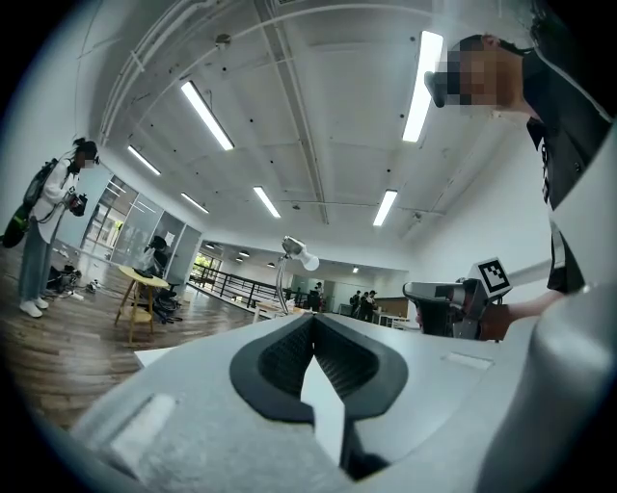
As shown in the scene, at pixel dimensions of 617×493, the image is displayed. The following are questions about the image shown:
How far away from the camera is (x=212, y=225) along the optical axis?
5647 millimetres

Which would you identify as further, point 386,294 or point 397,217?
point 386,294

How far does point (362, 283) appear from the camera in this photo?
528.7cm

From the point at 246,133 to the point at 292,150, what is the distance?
1018 millimetres

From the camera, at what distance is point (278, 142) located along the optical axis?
8.192 ft

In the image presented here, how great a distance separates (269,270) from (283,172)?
3.39 metres

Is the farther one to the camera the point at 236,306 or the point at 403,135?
the point at 236,306

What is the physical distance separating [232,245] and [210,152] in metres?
3.38

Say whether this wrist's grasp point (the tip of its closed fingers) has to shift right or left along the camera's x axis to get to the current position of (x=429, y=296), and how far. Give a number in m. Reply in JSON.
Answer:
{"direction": "right", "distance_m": 0.197}

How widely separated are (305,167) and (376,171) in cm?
149.5

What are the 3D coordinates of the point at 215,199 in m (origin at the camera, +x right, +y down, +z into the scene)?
(-3.732, -1.680, 5.058)

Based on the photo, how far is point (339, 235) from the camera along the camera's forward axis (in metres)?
4.52

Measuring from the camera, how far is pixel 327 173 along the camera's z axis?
288.1 centimetres

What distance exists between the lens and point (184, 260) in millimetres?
4500

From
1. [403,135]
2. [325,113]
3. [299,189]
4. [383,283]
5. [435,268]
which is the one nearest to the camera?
[403,135]

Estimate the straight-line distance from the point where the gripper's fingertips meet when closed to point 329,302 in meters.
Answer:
5.69

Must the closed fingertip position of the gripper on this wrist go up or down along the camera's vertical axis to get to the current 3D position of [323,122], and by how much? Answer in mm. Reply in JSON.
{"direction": "up", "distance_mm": 1910}

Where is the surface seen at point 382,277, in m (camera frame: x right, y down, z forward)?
(2.796, 1.384, 5.171)

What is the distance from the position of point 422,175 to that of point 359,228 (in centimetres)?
251.8

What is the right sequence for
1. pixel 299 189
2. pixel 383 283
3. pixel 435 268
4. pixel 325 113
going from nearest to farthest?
pixel 325 113, pixel 435 268, pixel 299 189, pixel 383 283

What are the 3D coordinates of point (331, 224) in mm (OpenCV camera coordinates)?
(706, -567, 4707)

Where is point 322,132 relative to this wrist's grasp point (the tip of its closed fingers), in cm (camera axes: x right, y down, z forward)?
(20.1, -184.4, 192.2)

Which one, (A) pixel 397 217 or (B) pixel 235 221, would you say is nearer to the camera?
(A) pixel 397 217

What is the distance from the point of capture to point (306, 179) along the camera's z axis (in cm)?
334.3

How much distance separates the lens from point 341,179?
9.675 ft

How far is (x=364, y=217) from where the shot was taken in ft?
13.01

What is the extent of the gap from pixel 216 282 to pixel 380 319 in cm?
593.5
